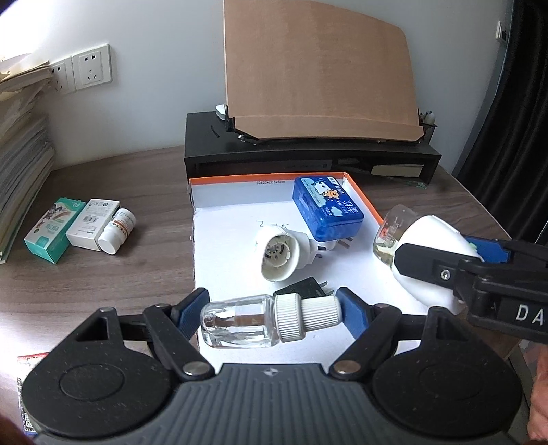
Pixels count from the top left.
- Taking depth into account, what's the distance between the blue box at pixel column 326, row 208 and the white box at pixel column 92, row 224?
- 31 centimeters
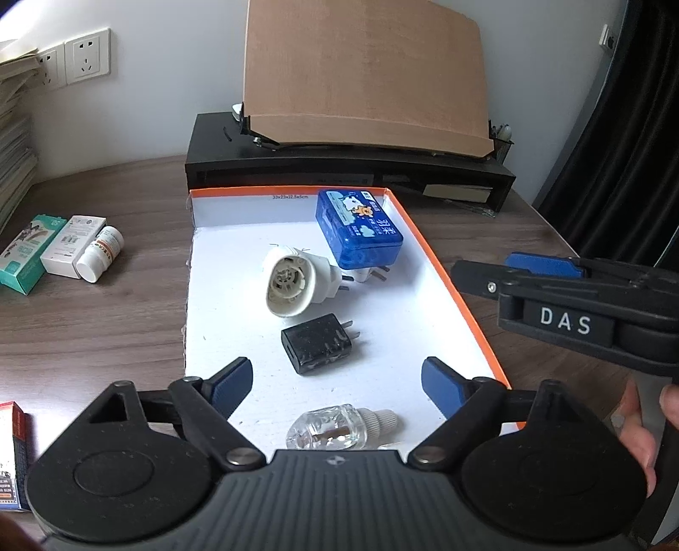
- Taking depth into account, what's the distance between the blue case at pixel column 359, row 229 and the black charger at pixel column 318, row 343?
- 11 centimeters
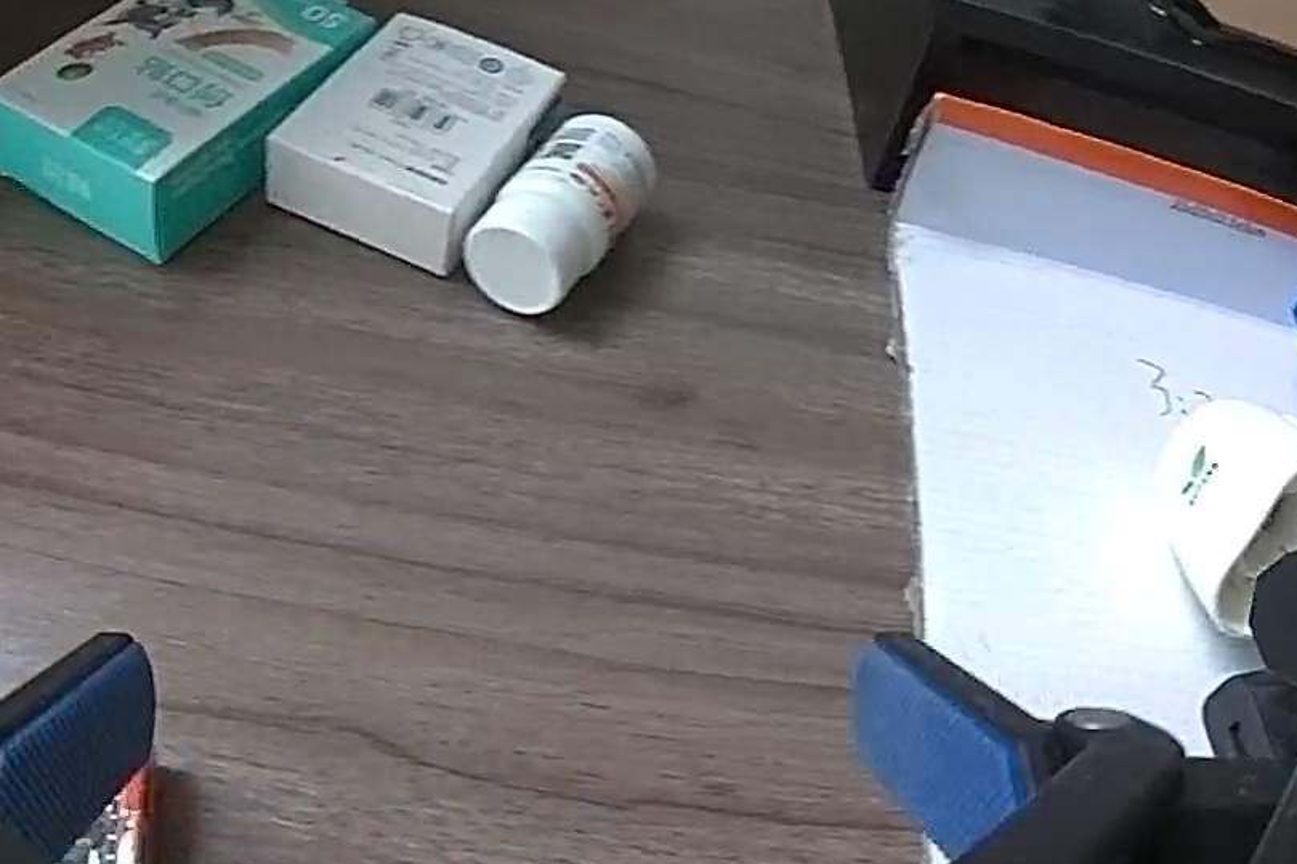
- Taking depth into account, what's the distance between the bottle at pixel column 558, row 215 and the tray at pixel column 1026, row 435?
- 15 centimeters
